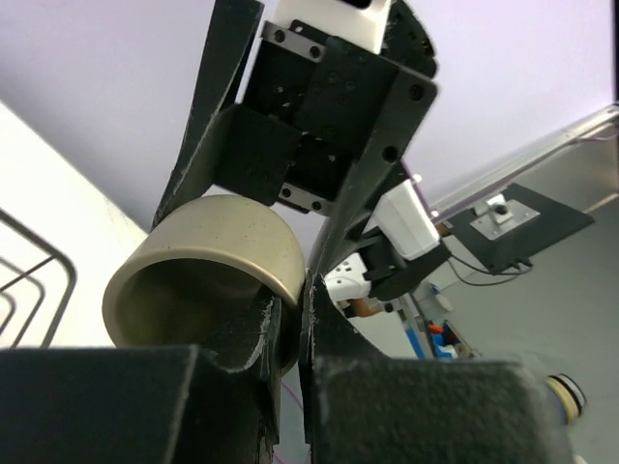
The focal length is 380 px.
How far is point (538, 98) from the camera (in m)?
0.750
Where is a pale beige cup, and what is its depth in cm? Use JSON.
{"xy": [172, 302], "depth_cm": 14.9}
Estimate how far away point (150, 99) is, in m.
0.634
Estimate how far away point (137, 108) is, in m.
0.639
